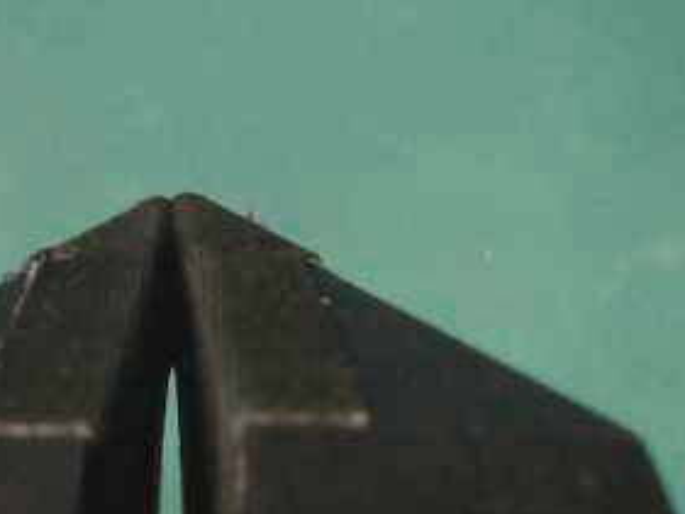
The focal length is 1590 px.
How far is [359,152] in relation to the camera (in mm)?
338

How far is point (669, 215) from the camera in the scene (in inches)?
13.89

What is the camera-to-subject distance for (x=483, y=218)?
34.5cm

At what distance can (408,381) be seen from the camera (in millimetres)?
91

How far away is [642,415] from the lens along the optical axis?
0.36 metres

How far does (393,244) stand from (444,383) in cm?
25.1

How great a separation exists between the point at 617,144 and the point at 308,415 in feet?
0.90

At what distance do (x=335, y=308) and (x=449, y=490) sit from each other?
0.093 feet

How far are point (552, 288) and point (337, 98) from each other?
2.46 inches

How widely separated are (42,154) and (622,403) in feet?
0.45

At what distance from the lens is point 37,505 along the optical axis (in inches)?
2.88

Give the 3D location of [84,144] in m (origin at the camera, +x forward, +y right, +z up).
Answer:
(0.326, -0.054, 0.023)

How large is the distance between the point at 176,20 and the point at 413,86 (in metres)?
0.05

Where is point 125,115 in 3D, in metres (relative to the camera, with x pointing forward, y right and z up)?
(0.328, -0.045, 0.029)

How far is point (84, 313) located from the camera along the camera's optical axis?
102 millimetres

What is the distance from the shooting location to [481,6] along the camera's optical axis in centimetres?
34.0

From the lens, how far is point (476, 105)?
342 millimetres

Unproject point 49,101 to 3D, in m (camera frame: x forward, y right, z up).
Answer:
(0.324, -0.061, 0.032)
